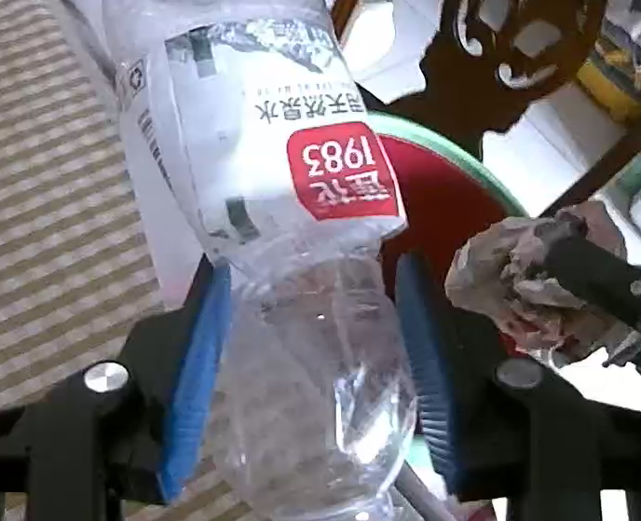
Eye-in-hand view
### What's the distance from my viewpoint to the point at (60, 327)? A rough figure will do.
8 inches

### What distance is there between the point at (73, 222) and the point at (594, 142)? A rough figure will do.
67 inches

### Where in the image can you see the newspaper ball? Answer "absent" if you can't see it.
(516, 275)

